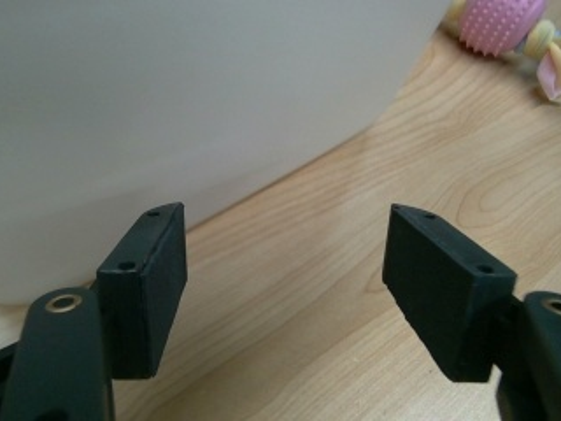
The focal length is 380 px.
Operator: Give a pixel on a pink knobbly toy, and its distance along the optical axis in mm.
Robot: (519, 28), 299 millimetres
Operator: Less than 36 millimetres from the camera: is that where point (30, 86) is? Reply YES or NO.
Robot: NO
Operator: Point to a pale wooden tabletop.
Robot: (316, 237)
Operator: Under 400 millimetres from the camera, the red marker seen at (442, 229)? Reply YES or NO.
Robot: red marker not found
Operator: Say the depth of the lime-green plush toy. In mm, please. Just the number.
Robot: not in this picture
